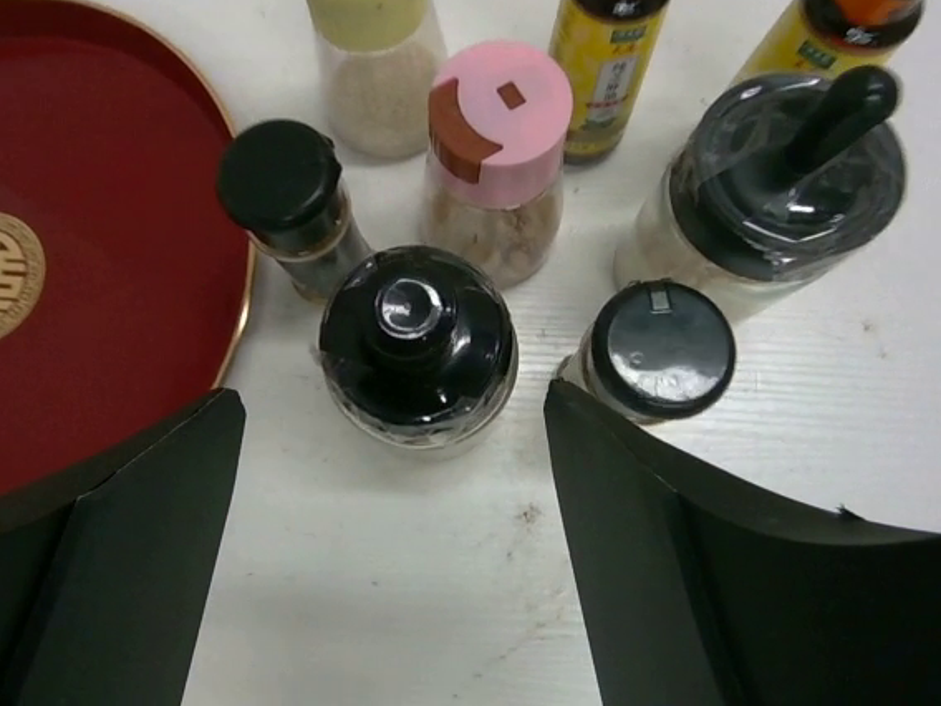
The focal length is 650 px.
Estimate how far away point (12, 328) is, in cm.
31.3
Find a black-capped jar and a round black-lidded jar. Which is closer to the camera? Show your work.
Black-capped jar: at (655, 353), depth ≈ 18.6 cm
Round black-lidded jar: at (416, 347), depth ≈ 15.7 cm
Comparison: 15.7 < 18.6
Closer to the camera: round black-lidded jar
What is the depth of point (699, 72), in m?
0.32
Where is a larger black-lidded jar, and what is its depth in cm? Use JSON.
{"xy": [779, 179], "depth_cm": 19.0}
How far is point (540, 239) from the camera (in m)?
0.27
